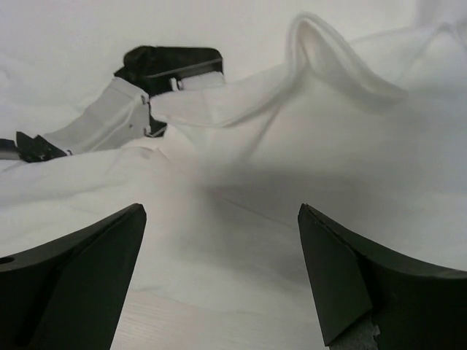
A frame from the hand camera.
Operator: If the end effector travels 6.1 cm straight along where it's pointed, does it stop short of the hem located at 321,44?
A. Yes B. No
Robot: A.
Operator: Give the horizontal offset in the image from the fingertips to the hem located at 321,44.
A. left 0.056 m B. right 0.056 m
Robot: B.
